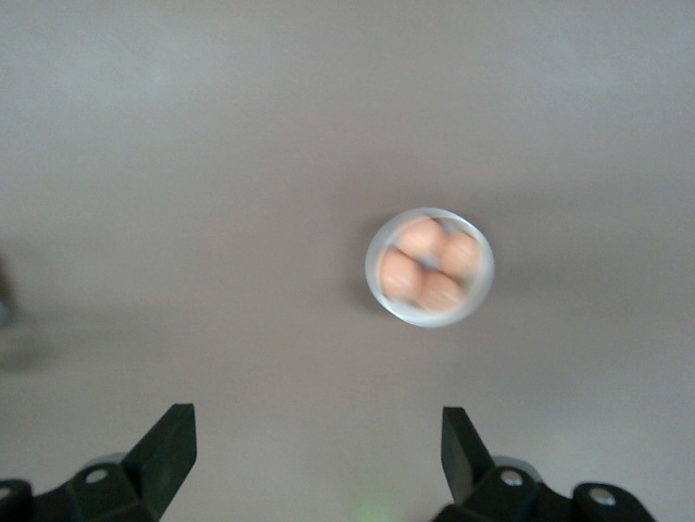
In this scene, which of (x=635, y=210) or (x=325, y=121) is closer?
(x=325, y=121)

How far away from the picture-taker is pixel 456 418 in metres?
0.135

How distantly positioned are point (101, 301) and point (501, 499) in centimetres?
47.1

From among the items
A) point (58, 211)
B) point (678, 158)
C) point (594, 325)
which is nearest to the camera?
point (58, 211)

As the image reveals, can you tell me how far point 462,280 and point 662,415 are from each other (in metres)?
0.373

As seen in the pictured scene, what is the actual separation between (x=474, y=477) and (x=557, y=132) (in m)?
0.416

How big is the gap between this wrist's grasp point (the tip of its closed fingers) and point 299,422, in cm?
38.8

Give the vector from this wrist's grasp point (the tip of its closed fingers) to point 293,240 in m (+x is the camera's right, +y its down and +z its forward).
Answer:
(-0.049, -0.083, 0.285)

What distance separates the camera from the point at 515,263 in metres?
0.477

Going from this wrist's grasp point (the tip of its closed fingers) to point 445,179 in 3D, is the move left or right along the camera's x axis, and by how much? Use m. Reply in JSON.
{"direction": "right", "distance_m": 0.111}

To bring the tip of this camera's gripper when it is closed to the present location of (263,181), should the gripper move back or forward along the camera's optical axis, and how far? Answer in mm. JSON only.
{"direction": "forward", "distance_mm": 264}

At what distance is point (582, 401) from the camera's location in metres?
0.545

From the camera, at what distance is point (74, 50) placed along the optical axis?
0.379 metres

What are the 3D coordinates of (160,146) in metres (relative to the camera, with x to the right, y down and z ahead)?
(-0.186, -0.114, 0.409)

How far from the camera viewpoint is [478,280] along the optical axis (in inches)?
17.33

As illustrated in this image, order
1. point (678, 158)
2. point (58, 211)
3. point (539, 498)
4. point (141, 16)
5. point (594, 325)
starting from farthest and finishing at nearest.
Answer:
1. point (594, 325)
2. point (678, 158)
3. point (58, 211)
4. point (141, 16)
5. point (539, 498)

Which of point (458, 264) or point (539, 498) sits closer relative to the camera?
point (539, 498)

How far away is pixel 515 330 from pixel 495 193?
170 millimetres

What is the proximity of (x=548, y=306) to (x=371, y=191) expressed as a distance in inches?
10.01

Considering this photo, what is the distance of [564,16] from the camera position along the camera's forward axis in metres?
0.400

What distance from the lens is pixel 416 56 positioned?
0.401 meters

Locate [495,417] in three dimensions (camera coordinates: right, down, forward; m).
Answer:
(0.189, 0.200, 0.542)

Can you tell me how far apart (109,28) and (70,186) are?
154 millimetres

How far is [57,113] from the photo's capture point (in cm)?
39.3

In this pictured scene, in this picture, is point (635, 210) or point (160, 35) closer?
point (160, 35)

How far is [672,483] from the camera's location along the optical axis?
598 millimetres

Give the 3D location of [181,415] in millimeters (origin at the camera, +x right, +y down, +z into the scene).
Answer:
(-55, 50, 137)
